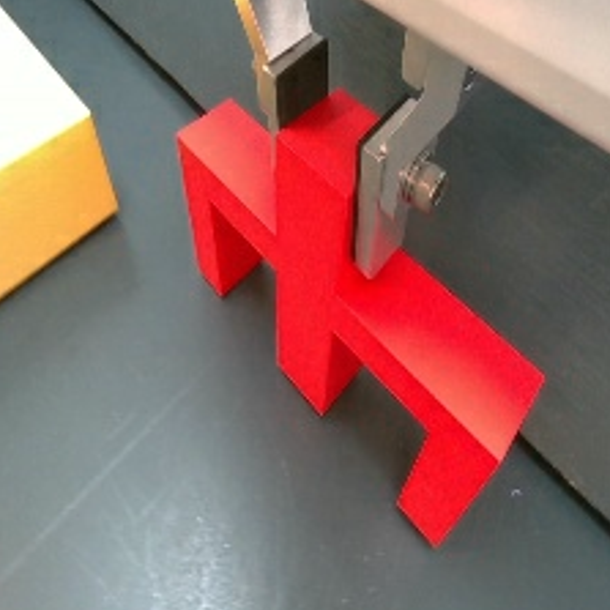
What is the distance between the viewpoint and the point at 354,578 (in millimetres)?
174

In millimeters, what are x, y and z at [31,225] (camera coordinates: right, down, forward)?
(-136, -30, 212)

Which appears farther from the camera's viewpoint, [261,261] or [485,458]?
[261,261]

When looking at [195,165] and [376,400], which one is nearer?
[195,165]

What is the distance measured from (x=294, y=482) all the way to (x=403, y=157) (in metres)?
0.121

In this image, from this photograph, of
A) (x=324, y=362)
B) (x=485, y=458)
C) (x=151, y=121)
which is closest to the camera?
(x=485, y=458)

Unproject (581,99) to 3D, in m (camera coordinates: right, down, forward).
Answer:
(0.041, -0.023, 0.062)

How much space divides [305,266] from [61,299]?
14.4 centimetres

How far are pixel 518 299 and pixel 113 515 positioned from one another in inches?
7.58

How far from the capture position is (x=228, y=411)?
203mm

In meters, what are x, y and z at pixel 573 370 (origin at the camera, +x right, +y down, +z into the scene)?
(0.119, 0.022, 0.186)

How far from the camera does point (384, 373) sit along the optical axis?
0.148 metres

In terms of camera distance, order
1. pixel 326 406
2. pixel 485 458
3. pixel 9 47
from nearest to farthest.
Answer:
pixel 485 458 < pixel 326 406 < pixel 9 47

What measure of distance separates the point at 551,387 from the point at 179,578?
6.76 inches

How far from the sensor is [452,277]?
210 millimetres

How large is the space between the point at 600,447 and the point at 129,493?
0.204m

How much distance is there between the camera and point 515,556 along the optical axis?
0.182m

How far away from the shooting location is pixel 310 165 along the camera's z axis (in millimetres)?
129

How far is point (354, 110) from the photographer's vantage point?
0.141 meters

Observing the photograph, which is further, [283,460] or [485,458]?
[283,460]

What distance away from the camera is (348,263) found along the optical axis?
0.481 feet

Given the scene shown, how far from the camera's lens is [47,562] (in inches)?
6.70

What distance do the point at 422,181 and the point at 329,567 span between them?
124 millimetres
